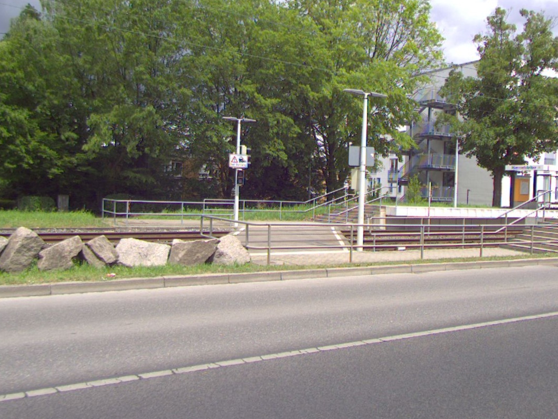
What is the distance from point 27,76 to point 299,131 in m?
17.6

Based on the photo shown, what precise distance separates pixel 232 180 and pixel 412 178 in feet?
59.9

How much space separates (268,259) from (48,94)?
2224cm

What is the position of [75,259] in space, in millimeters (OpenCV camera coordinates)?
(-3325, 780, 8366)

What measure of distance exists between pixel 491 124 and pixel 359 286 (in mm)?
29425

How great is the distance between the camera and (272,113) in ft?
107

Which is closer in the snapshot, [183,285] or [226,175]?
[183,285]

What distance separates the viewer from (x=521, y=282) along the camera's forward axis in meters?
9.58

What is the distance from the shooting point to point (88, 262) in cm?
822

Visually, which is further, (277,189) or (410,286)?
(277,189)

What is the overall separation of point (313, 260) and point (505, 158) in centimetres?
3094

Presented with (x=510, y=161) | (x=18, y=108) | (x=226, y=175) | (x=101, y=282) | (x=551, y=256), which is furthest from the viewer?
(x=226, y=175)

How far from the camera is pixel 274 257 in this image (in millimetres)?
11200

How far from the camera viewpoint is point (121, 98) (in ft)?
106

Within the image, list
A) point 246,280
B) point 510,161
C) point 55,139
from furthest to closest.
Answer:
point 510,161 → point 55,139 → point 246,280

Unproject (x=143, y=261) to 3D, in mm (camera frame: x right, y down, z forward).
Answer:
(-2288, 842, 8698)

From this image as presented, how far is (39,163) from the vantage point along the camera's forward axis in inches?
1120

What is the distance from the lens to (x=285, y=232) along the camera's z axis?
1739cm

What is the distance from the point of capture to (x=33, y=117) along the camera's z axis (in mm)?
28502

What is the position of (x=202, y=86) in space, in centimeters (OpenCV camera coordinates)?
(-560, -870, 3778)

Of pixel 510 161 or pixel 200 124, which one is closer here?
pixel 200 124

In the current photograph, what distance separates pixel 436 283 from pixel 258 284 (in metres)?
3.17

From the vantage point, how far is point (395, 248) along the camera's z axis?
46.2 ft
